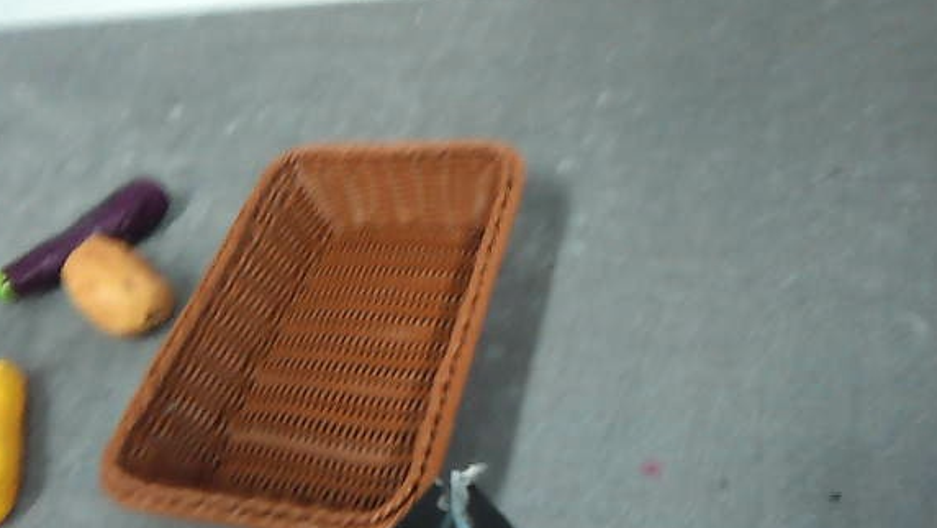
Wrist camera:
the tan potato seen at (123, 295) span across (centimeters):
7.8
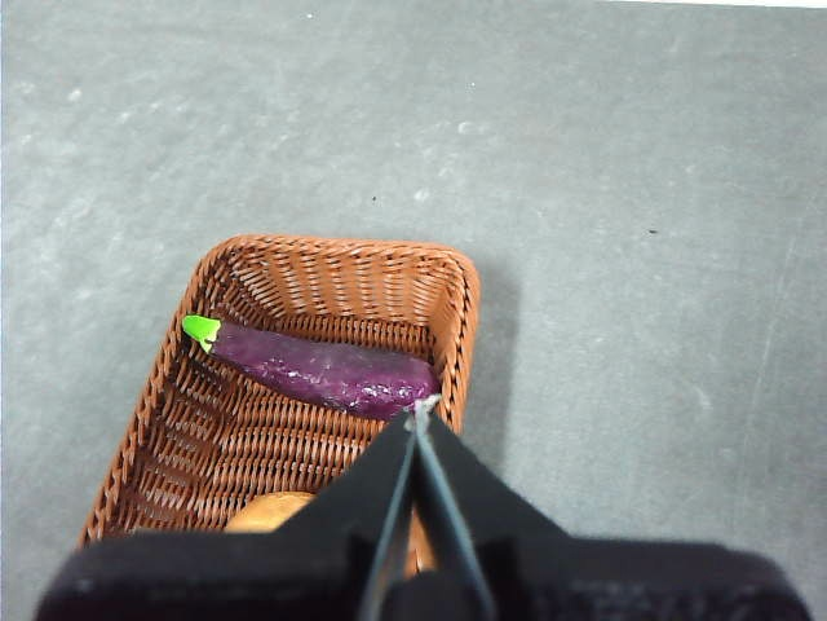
the eggplant seen at (366, 382) span across (centimeters):
3.5
